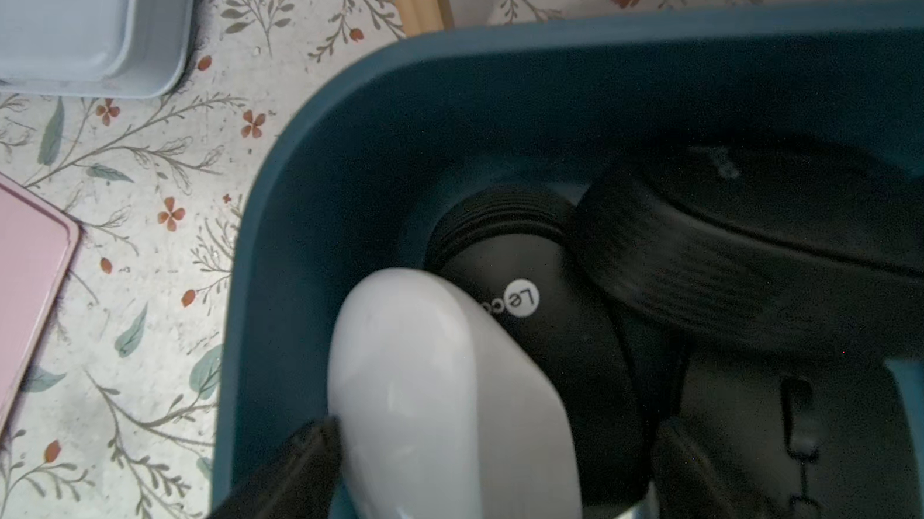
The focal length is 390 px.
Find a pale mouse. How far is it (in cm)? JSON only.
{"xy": [452, 412], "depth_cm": 8.0}
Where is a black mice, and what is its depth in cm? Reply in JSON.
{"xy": [568, 333], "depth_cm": 10.4}
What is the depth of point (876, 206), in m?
0.075
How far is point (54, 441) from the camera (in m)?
0.182
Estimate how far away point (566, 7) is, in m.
0.142
